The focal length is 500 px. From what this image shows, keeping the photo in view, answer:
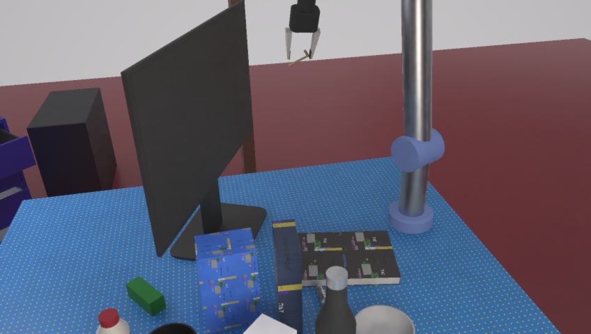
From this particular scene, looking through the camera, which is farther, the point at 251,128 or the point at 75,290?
the point at 251,128

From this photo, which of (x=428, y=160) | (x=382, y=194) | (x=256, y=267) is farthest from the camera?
(x=382, y=194)

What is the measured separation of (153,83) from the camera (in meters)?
0.778

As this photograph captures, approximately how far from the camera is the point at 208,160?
40.37 inches

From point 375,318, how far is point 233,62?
62.3 cm

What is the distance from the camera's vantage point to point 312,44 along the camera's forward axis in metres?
1.291

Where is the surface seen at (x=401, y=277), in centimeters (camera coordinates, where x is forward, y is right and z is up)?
(98.3, 20.8, -21.8)

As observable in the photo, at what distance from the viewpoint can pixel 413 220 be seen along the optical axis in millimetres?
1121

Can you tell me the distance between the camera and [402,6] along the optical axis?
0.961 metres

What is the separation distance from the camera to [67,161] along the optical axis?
8.932 ft

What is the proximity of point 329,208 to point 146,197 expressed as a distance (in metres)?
0.544

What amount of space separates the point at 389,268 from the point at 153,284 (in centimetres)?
47.9

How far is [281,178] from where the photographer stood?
137.0 cm

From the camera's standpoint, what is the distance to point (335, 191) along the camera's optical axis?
130.6cm

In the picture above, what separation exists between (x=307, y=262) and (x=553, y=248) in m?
1.979

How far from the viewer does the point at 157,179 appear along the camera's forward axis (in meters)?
0.820

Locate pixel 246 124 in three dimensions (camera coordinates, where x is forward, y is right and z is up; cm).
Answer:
(125.2, -12.4, 10.8)

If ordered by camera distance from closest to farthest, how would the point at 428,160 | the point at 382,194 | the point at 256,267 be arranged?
the point at 256,267, the point at 428,160, the point at 382,194

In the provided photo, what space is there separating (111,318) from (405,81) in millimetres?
696

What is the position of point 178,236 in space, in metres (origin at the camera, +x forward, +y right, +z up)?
(1.148, -0.271, -0.160)

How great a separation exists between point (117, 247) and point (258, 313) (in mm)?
409

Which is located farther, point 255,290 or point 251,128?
point 251,128
